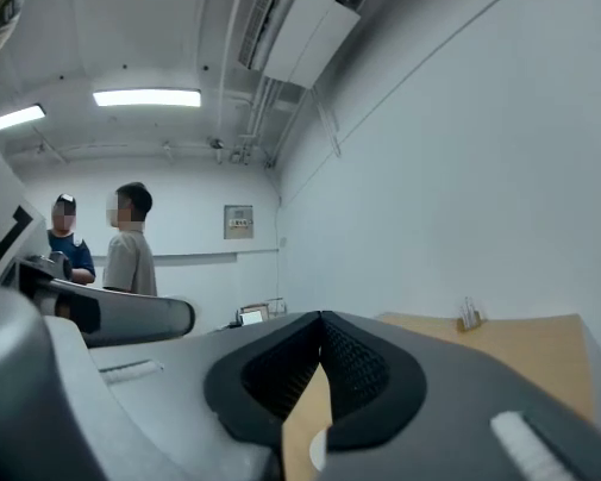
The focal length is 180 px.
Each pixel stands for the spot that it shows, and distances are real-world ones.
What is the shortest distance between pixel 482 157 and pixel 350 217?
0.906m

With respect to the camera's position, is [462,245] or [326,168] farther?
[326,168]

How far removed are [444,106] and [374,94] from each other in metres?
0.558

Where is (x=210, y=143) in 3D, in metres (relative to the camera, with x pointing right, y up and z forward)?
(-1.158, 1.179, 1.983)

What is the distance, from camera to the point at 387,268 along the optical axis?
988 mm

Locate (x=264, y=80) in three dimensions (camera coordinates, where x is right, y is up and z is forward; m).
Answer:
(-0.414, 1.605, 1.440)

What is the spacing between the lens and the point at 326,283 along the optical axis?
1644mm

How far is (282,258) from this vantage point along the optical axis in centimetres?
269.8

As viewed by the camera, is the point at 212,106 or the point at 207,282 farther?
the point at 207,282

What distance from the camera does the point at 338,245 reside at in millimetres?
1433

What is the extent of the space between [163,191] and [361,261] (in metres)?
2.727

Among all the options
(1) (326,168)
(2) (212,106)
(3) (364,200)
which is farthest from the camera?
(2) (212,106)

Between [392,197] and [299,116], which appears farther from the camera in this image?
[299,116]

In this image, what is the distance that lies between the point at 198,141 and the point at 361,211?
2.451 metres

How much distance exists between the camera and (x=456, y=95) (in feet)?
1.567

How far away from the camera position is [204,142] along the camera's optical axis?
2.229 meters

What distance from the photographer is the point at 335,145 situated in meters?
1.353

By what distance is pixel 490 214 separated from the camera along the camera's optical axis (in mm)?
462

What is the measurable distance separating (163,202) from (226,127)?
1355mm

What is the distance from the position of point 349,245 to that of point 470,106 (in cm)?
111.4

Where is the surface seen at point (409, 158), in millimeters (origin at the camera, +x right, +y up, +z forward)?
(567, 426, 779)

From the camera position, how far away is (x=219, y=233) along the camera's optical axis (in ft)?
8.138

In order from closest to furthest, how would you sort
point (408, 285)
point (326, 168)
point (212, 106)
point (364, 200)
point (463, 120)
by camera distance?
point (463, 120)
point (408, 285)
point (364, 200)
point (326, 168)
point (212, 106)
